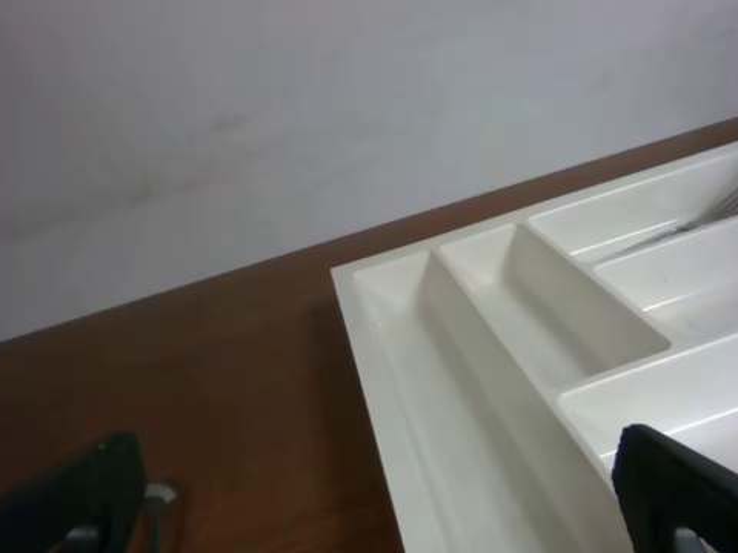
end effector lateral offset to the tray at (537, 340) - right 11.6 cm
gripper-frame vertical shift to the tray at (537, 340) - down 13.5 cm
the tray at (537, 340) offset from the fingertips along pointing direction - 24.6 cm
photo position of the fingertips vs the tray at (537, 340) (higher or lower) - lower
